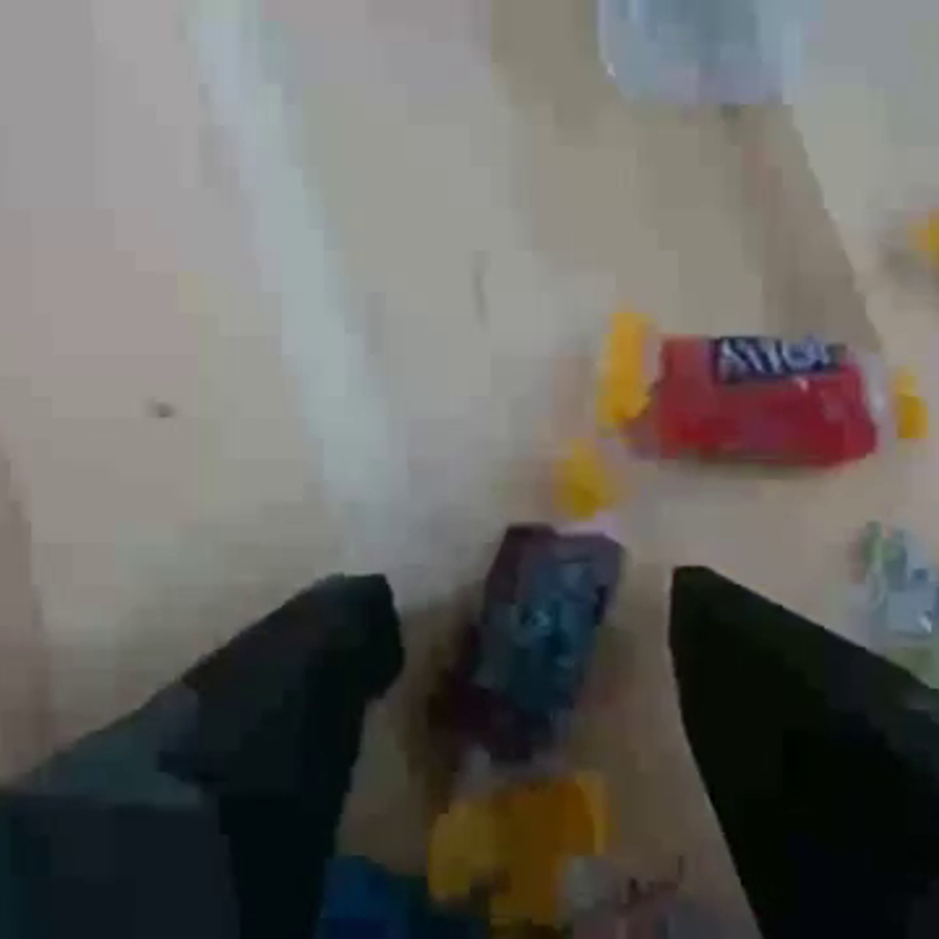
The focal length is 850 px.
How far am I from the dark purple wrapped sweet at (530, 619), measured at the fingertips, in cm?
0.6 centimeters.

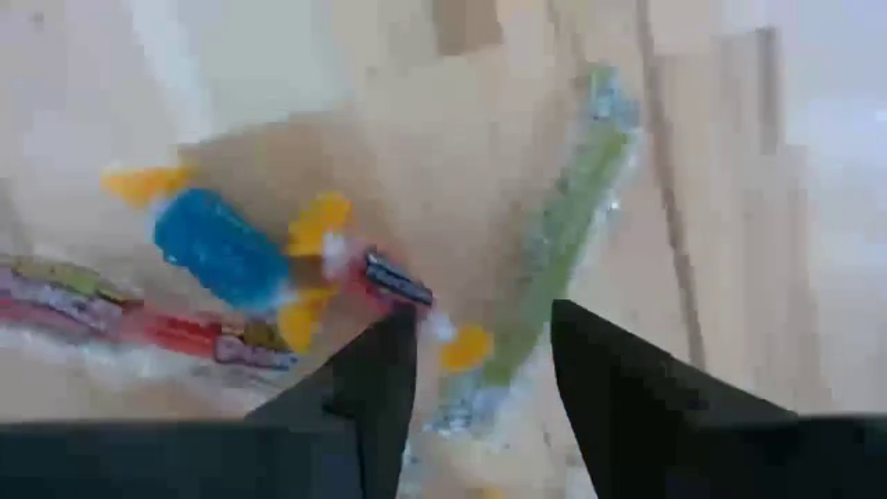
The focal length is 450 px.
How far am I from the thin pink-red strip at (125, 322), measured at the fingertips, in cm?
7.5 centimeters.

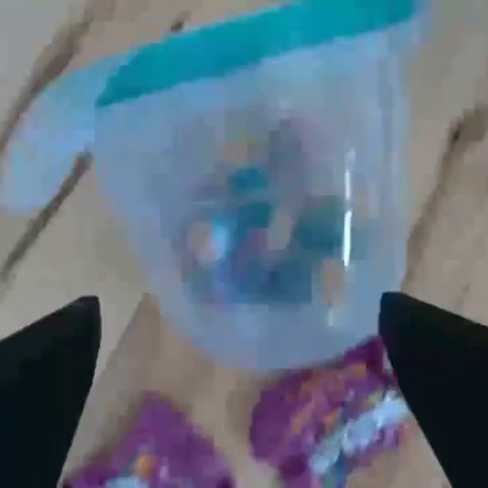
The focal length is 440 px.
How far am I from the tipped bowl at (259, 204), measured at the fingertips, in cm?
7.8 centimeters.

